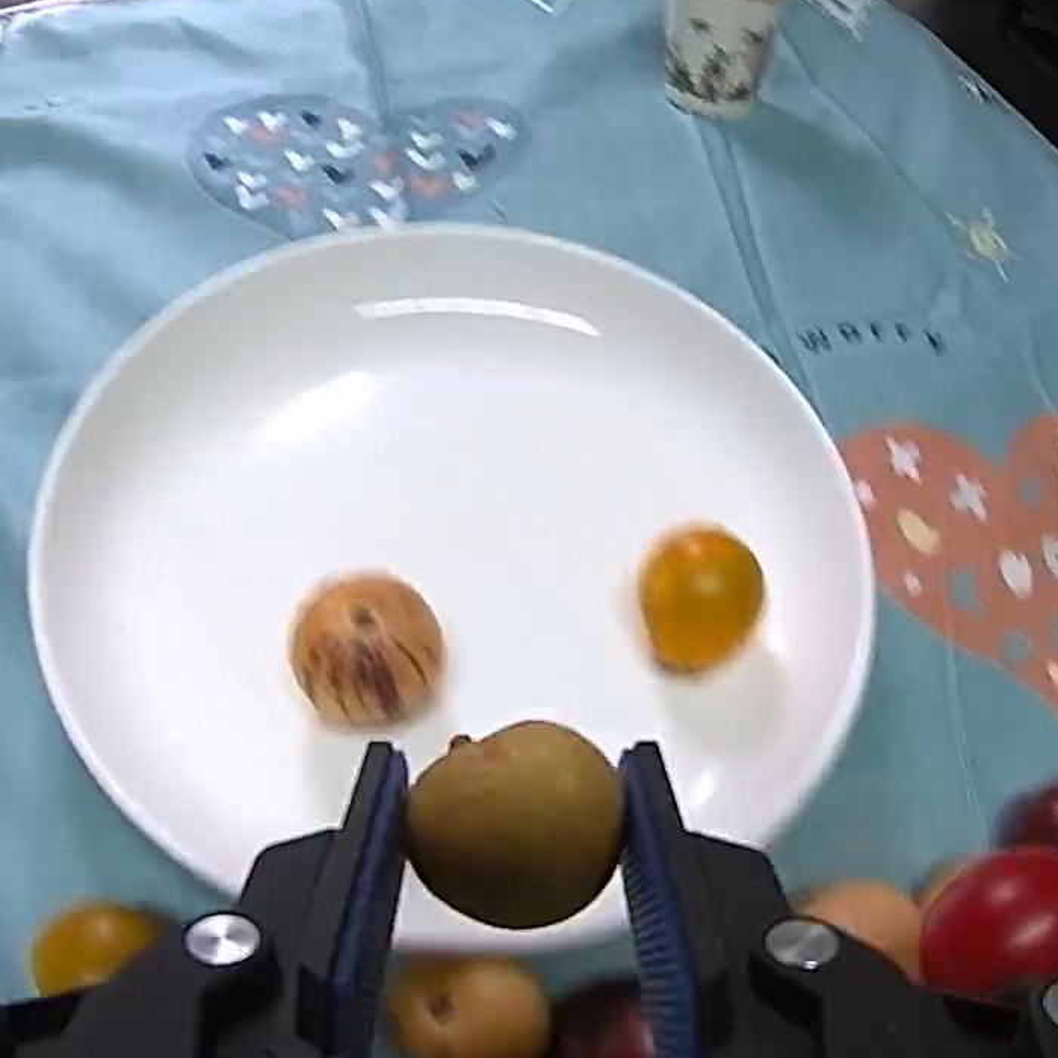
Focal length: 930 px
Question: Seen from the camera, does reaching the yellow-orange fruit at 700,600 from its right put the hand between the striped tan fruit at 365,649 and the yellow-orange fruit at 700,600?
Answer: No.

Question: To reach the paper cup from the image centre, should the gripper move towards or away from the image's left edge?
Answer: Away from.

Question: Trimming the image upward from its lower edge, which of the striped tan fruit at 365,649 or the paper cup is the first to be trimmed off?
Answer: The striped tan fruit.

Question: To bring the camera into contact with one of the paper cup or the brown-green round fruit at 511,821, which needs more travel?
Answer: The paper cup.

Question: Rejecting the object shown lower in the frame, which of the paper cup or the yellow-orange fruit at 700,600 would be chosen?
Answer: The paper cup.

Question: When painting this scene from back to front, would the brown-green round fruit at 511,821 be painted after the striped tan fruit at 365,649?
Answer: Yes.

